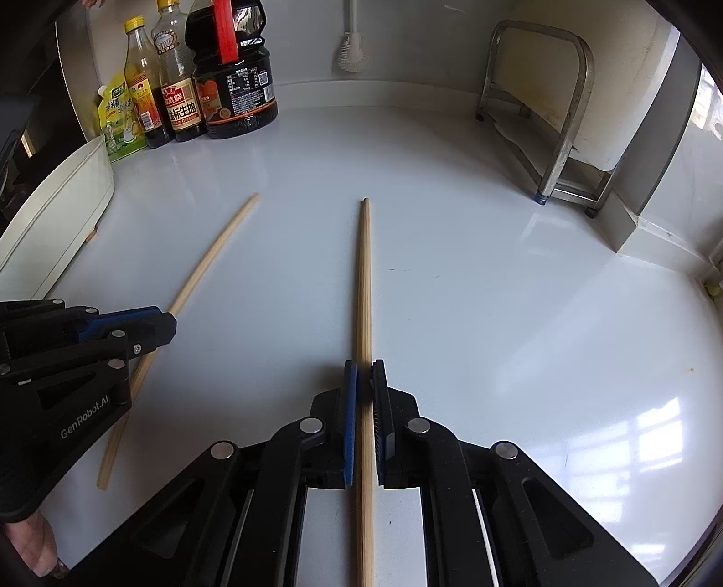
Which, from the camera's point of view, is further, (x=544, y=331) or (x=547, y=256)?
(x=547, y=256)

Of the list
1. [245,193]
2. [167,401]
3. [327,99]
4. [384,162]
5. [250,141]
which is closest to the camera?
[167,401]

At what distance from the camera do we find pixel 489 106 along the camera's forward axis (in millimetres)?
308

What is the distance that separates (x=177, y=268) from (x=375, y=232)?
0.140 meters

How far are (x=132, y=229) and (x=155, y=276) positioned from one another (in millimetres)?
91

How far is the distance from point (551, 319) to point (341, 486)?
15.3 centimetres

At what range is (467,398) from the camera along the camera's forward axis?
12.0 cm

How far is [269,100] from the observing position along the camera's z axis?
11.12 inches

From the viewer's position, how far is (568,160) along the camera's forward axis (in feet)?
0.736

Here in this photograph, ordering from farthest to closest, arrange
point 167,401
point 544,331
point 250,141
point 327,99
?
point 327,99 > point 250,141 > point 544,331 > point 167,401

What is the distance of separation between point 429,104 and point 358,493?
43.8 centimetres

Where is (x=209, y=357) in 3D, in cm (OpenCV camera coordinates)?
(-8.0, 3.3, 13.0)

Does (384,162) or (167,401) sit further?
(384,162)

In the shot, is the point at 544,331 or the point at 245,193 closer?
the point at 544,331

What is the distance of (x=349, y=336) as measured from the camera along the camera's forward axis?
0.457ft

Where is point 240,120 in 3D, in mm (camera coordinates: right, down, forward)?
(-147, -215, 274)

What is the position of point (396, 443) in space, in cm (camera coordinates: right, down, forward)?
(1.0, 4.4, 7.4)

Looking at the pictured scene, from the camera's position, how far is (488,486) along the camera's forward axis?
0.193 feet

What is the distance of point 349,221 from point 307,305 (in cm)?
7.0

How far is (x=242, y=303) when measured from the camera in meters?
0.150

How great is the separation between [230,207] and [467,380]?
0.207m

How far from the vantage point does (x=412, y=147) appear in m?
0.256

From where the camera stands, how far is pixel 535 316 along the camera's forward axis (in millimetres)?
146
